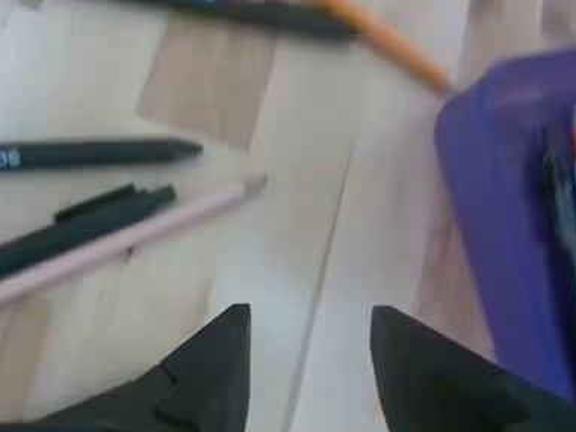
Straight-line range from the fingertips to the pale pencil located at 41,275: 105 mm.
